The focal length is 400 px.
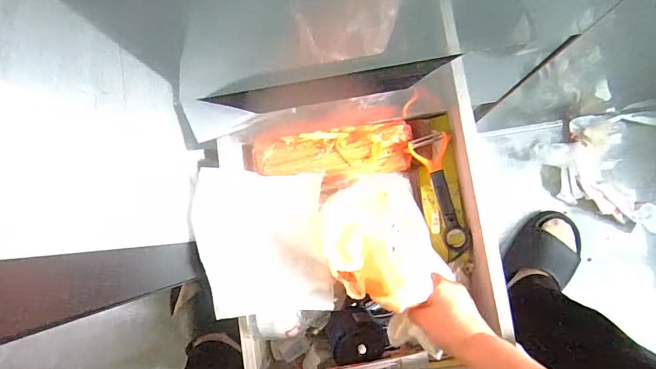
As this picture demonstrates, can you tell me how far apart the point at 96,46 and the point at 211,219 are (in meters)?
0.259

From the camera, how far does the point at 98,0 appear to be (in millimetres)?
422

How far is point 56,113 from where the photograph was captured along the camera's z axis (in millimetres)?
375

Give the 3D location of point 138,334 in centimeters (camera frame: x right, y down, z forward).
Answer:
(-39.6, 31.5, 83.1)

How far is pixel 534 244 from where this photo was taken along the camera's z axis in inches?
30.02

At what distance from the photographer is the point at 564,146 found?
0.774 meters

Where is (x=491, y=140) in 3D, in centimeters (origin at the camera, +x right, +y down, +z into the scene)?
(33.8, -9.2, 82.3)

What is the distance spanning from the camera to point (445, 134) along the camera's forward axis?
0.626 meters

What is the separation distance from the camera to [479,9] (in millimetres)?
892

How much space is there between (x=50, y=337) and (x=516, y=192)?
1012 mm

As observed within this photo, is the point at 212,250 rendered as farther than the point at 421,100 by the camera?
No

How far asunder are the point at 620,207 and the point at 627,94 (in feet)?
0.783

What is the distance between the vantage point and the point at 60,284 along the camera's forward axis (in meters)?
0.414

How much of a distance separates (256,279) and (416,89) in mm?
392

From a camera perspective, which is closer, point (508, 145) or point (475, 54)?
point (508, 145)

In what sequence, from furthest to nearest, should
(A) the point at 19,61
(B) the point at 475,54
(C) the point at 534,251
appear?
(B) the point at 475,54, (C) the point at 534,251, (A) the point at 19,61

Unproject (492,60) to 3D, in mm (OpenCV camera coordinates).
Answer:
(375, -283, 904)

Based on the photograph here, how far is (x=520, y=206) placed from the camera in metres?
0.830

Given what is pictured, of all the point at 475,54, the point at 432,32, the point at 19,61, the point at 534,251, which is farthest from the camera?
the point at 475,54

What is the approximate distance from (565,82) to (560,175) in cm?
18.6

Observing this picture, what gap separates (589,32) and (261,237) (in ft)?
2.495

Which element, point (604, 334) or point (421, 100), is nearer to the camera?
point (604, 334)

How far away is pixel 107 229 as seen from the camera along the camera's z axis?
1.512 feet
